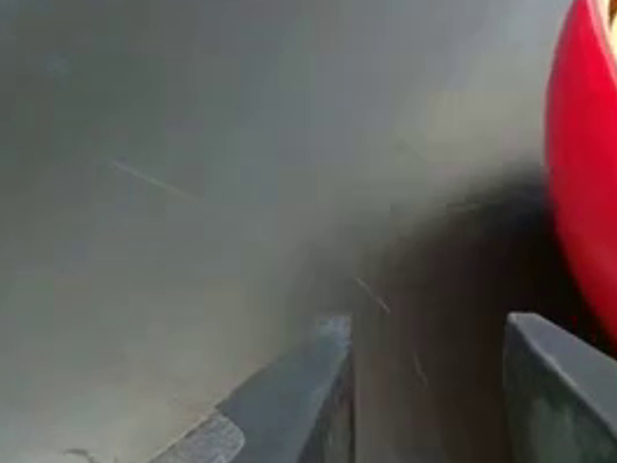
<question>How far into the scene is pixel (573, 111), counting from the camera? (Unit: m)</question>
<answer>Roughly 0.240 m.</answer>
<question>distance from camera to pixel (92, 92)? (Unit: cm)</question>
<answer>Roughly 29.2 cm.</answer>
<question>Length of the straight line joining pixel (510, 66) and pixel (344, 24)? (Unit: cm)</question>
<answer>Roughly 9.8 cm.</answer>
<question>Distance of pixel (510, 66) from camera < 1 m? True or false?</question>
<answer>True.</answer>
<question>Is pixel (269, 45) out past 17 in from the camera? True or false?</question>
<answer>False.</answer>
